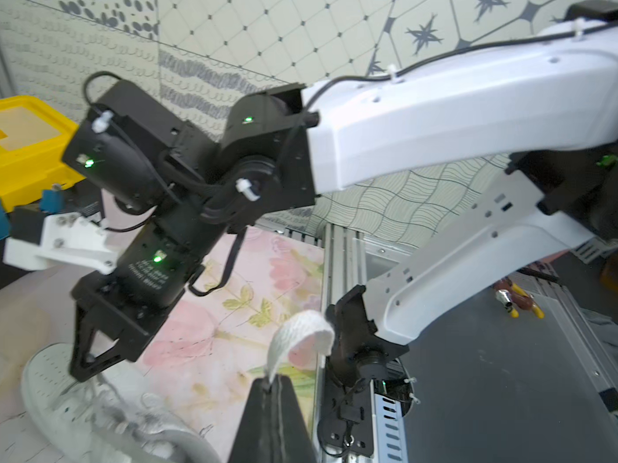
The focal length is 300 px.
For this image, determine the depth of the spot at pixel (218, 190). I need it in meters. 0.186 m
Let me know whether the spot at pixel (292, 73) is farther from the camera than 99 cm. no
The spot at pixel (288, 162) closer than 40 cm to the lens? yes
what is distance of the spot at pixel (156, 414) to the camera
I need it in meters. 0.280 m
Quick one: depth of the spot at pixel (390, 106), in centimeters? 18.3 cm
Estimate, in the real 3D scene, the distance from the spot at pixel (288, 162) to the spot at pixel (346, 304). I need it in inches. 9.6 in
